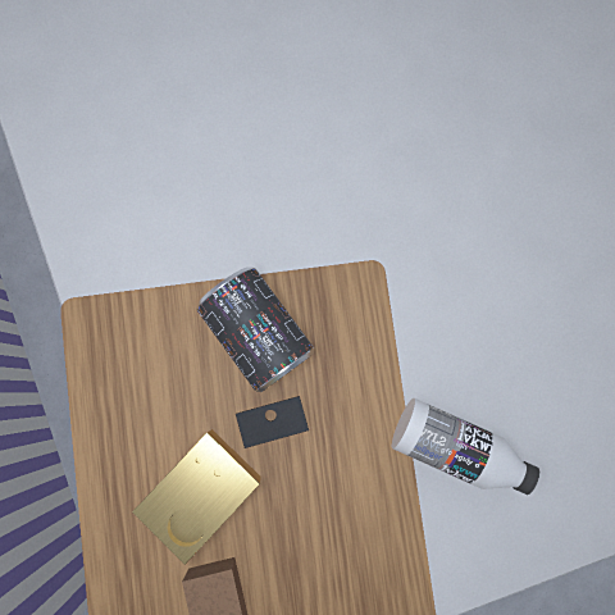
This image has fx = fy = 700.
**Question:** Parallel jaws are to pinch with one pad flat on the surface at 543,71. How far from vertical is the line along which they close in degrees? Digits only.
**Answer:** 0

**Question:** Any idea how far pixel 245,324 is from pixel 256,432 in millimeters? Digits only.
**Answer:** 121

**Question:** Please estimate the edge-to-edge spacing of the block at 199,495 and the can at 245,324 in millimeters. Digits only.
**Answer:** 61

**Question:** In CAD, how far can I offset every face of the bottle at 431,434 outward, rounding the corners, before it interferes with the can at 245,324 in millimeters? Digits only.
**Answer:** 112

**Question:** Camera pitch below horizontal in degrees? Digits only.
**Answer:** 83

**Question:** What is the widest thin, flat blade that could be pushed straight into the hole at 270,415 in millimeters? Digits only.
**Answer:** 12

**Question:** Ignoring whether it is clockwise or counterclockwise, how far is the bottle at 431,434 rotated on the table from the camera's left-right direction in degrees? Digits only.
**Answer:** 24

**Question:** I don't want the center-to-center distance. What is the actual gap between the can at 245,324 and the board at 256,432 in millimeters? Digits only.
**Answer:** 16

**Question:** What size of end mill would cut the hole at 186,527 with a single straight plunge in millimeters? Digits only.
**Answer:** 36

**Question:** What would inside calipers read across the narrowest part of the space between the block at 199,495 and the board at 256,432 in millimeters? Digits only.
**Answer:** 10

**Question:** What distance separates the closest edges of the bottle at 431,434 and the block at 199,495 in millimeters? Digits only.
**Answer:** 137

